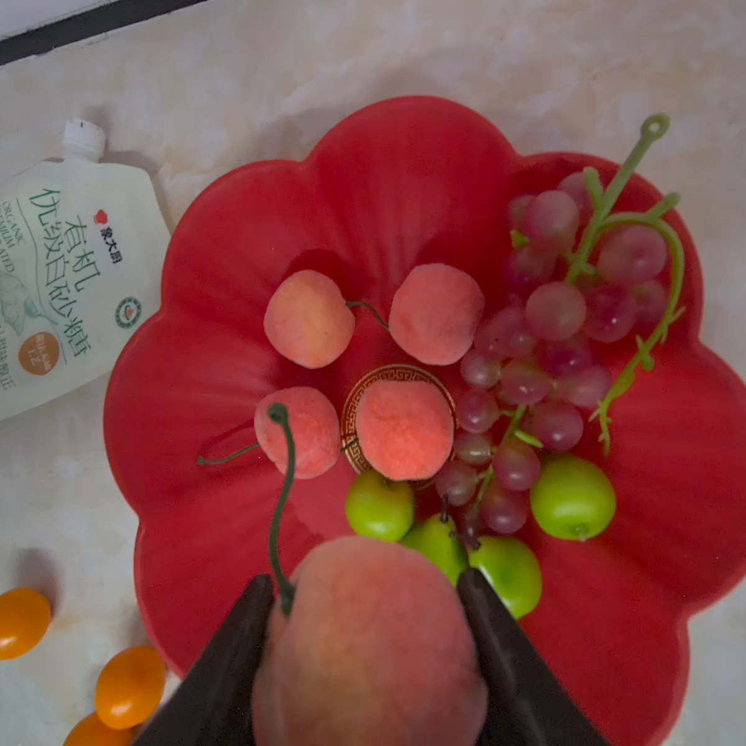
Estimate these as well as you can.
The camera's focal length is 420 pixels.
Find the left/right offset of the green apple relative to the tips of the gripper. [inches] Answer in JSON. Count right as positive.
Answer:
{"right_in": 3.1}
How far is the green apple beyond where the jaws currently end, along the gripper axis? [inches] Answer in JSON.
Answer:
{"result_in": 2.2}
